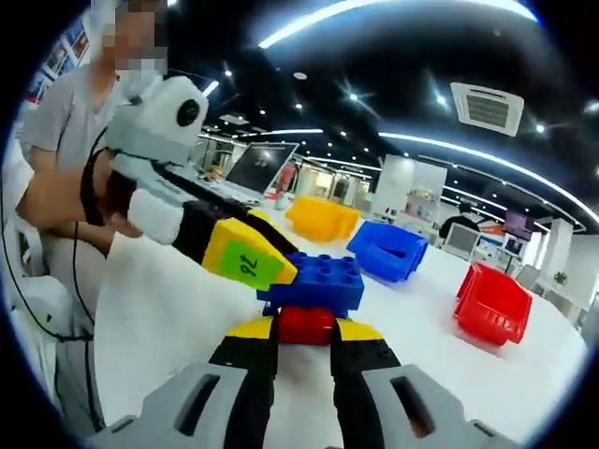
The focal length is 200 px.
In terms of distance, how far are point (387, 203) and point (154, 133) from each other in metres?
5.207

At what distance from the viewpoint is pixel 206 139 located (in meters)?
4.553

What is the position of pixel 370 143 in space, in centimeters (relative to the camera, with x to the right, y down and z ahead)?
(176.0, -220.0, 471.7)

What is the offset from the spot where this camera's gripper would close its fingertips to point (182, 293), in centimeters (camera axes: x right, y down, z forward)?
(-12.0, 0.4, 1.6)

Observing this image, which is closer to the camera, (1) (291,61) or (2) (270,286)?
(2) (270,286)

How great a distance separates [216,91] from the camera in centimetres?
344.5

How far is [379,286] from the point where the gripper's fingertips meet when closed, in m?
0.181

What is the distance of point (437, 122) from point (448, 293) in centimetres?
359.6

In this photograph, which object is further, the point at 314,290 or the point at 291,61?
the point at 291,61

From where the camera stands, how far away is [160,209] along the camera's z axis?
7.5 centimetres

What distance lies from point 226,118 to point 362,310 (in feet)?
18.700

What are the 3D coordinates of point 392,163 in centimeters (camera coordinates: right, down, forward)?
(239.0, -170.1, 475.3)

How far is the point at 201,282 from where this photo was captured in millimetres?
172

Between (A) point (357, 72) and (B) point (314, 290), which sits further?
(A) point (357, 72)

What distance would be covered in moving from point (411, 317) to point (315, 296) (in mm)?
166

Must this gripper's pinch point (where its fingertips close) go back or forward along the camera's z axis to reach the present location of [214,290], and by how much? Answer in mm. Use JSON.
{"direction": "forward", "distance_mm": 39}

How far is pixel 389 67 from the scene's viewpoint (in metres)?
1.807

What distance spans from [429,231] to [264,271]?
3.279 meters

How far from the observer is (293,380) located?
9.7 cm

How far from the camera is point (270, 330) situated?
0.289 ft

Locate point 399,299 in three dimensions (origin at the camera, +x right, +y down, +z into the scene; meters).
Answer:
(0.133, 0.103, 0.239)

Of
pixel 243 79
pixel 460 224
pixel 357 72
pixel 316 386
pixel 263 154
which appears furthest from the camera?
pixel 243 79

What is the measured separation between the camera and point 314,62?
2.189 meters

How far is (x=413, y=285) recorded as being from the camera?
0.991 ft

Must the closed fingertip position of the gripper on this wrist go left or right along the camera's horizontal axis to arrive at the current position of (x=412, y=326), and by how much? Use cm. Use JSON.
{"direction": "right", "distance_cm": 11.2}

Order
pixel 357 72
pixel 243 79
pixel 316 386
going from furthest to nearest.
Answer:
pixel 243 79 > pixel 357 72 > pixel 316 386

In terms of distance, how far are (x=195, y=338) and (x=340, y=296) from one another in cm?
10.3
